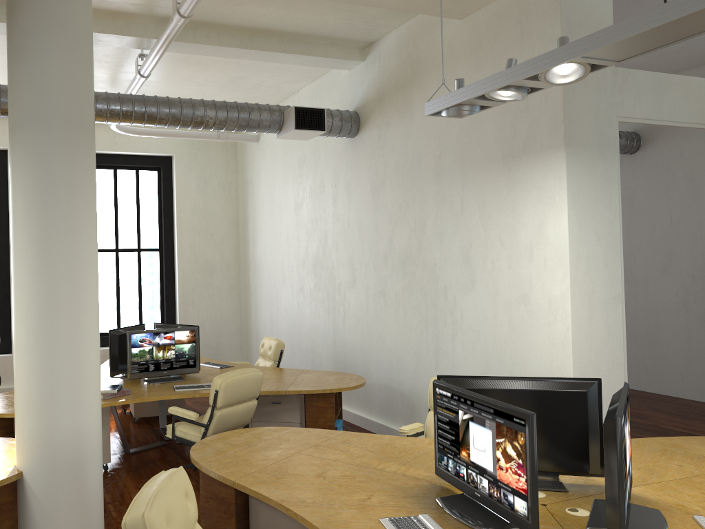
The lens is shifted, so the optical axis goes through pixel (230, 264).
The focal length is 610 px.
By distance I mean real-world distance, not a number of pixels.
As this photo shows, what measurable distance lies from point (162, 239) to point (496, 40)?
6.80 m

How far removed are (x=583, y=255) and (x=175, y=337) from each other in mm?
3898

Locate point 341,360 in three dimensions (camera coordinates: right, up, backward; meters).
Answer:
(1.41, -1.22, -7.72)

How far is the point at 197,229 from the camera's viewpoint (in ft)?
35.5

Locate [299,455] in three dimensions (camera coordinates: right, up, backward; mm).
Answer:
(425, -1184, -3782)

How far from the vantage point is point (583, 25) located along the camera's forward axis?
15.3ft

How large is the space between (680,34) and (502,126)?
2469 mm

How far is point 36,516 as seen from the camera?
3.56 meters

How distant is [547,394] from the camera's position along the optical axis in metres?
3.17

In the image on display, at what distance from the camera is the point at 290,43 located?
679cm

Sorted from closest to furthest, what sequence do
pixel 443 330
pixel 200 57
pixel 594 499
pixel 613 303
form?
1. pixel 594 499
2. pixel 613 303
3. pixel 443 330
4. pixel 200 57

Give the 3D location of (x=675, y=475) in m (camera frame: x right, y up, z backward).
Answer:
(2.38, -1.13, -3.27)

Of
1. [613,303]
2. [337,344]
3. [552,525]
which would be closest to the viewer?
[552,525]

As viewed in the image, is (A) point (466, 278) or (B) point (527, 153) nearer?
(B) point (527, 153)

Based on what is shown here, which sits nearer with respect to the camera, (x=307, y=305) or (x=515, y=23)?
(x=515, y=23)

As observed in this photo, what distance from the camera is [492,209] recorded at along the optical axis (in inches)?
208

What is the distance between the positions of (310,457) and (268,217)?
20.9 ft

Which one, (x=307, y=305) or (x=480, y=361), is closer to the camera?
(x=480, y=361)

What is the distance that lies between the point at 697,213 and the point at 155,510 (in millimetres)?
8852

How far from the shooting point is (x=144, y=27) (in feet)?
20.4

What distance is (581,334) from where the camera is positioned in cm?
460

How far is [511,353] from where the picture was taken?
16.8 ft

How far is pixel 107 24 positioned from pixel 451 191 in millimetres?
3742
